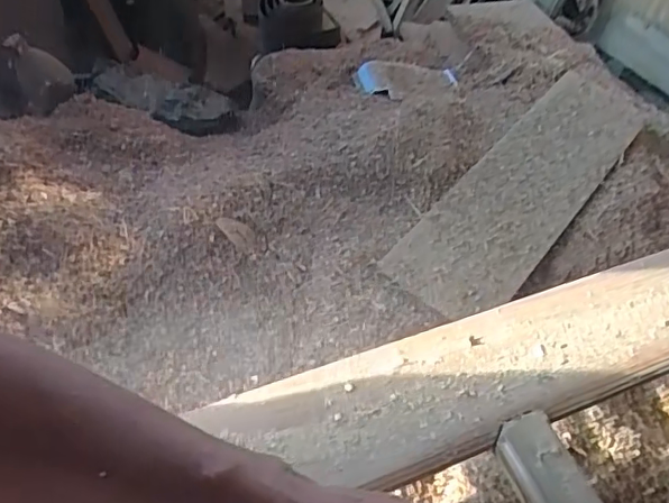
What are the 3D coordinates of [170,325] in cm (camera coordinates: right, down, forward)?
(-23.3, 10.4, 88.5)

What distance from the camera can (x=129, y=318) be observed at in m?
0.875

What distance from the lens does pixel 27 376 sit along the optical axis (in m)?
0.247

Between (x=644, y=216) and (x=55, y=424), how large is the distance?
1.058m

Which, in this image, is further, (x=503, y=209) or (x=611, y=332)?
(x=503, y=209)

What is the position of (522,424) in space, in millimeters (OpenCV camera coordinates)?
(154, 142, 511)

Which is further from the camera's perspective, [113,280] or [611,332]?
[113,280]

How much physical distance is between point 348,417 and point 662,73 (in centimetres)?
159.3

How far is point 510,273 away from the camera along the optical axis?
0.925 m

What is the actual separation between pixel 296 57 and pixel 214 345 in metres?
0.708

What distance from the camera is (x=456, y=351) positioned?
0.551 meters

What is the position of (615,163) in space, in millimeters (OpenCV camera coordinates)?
(507, -159, 1125)

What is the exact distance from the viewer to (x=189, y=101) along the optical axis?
51.29 inches

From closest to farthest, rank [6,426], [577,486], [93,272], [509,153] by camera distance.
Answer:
1. [6,426]
2. [577,486]
3. [93,272]
4. [509,153]

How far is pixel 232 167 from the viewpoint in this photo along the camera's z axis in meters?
1.002

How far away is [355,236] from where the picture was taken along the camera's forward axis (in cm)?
94.9

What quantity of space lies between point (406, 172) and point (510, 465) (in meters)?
0.578

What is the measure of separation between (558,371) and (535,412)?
0.166ft

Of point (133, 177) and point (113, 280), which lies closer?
point (113, 280)

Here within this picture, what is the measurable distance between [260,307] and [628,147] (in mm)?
751

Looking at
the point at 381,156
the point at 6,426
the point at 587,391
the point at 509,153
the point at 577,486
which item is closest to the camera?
the point at 6,426

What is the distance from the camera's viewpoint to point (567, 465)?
488 millimetres

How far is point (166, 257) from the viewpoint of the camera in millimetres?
903
